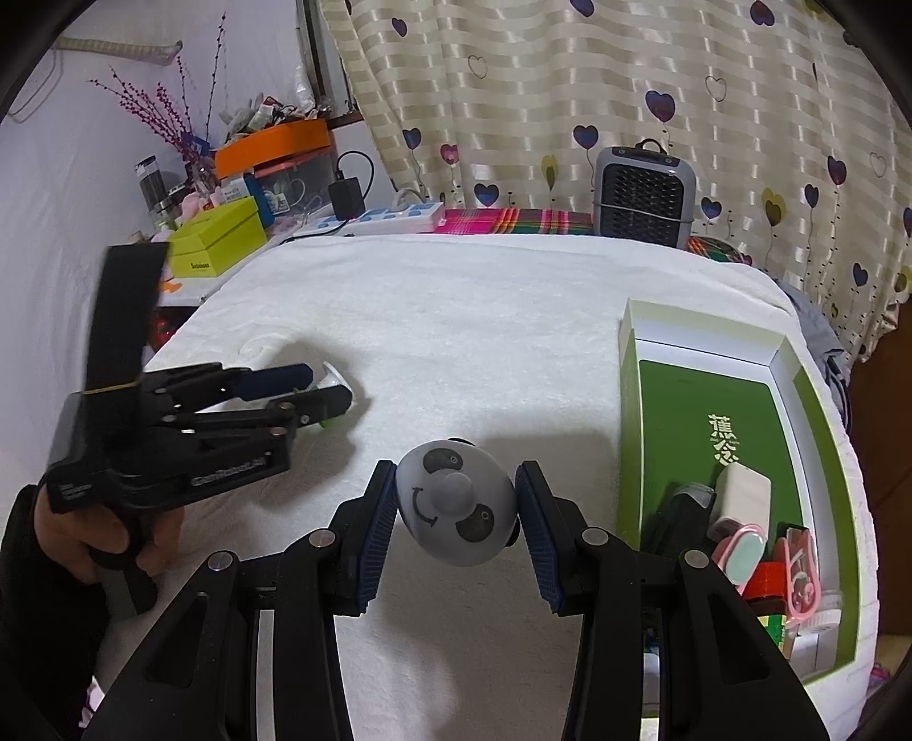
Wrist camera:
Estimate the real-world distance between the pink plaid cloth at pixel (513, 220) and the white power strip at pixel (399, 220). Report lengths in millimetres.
169 millimetres
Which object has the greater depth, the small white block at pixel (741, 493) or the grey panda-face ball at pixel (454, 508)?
the small white block
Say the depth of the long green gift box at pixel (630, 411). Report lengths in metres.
0.172 metres
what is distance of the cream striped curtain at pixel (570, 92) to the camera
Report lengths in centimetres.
41.9 centimetres
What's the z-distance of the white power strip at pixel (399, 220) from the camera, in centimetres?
46.8 centimetres
